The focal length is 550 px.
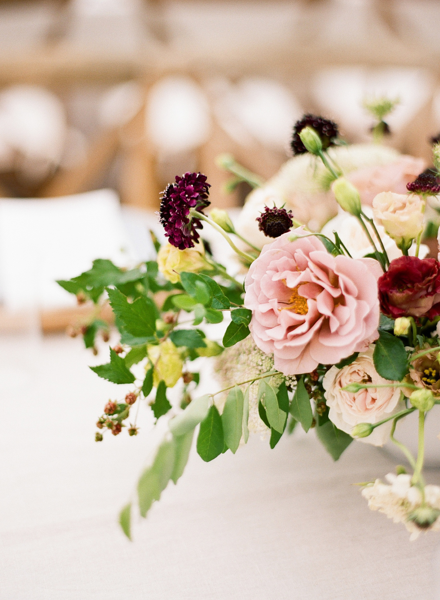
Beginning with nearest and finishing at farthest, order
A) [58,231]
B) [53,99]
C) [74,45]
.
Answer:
[58,231] < [74,45] < [53,99]

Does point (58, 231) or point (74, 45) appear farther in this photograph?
point (74, 45)

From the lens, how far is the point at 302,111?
2978mm

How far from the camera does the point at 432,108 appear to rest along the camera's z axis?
5.16ft

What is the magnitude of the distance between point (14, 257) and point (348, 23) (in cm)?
251

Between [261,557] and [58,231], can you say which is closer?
[261,557]

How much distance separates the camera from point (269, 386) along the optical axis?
0.48 m

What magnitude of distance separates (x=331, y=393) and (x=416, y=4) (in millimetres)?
2978

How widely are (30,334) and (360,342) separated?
49 centimetres

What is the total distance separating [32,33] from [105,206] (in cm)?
203

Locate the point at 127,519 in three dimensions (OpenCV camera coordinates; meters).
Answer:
(-0.06, 0.14, 0.35)

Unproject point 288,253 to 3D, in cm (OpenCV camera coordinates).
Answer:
(6, -4, 44)

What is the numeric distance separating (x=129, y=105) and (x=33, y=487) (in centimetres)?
243

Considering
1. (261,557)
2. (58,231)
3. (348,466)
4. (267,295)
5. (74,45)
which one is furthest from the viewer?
(74,45)

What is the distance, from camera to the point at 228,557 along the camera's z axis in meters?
0.54

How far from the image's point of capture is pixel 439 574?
1.65 ft

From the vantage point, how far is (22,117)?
3159 mm

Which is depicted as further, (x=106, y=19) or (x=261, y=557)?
(x=106, y=19)

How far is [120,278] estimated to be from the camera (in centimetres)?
61

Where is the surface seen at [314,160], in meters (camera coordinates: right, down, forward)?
(0.10, -0.15, 0.60)

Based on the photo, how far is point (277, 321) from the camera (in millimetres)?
434

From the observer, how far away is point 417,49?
2174 millimetres

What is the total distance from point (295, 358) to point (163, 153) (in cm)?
275
